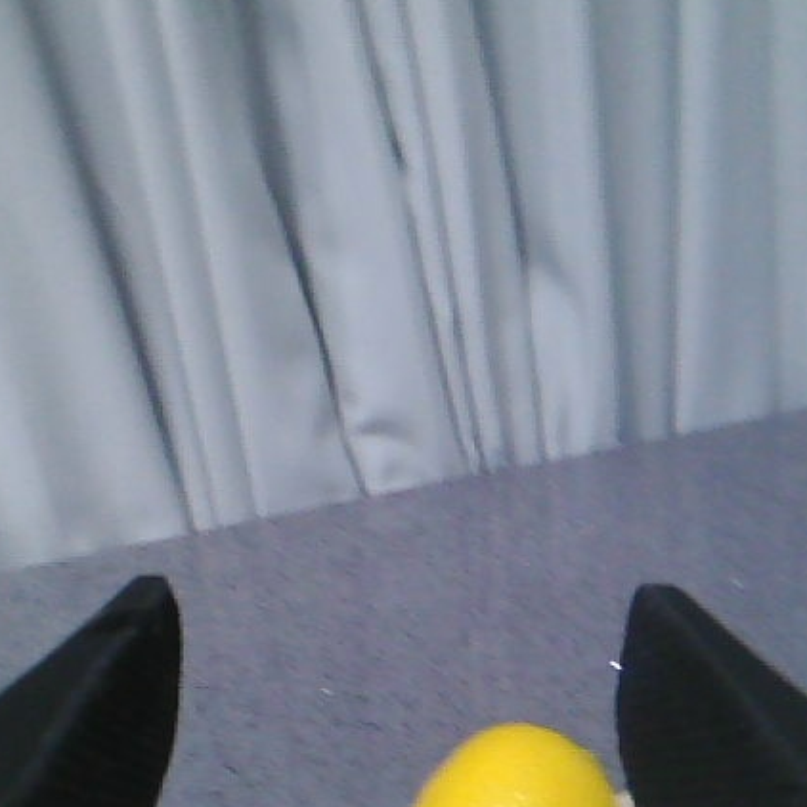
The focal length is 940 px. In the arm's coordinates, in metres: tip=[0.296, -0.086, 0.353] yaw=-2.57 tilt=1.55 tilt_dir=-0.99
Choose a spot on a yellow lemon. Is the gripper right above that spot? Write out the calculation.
Yellow lemon: at (519, 802)
Spot straight below the gripper: below the image
Offset right in the image ≈ 0.029 m
Offset up in the image ≈ 0.139 m
Image right, in the arm's axes = (cos(yaw), sin(yaw)) = (cos(-2.57), sin(-2.57)) = (-0.841, -0.541)
Image up, in the arm's axes = (-sin(yaw), cos(yaw)) = (0.541, -0.841)
Move = offset right × image right + offset up × image up = 0.029 × (-0.841, -0.541) + 0.139 × (0.541, -0.841) = (0.051, -0.133) m
Target = tip + move = (0.296, -0.086) + (0.051, -0.133) = (0.347, -0.219) m
Distance to move = √(0.051² + (-0.133)²) = 0.142 m
Lined up (within 0.02 m)? 0.142 ≥ 0.02, so no
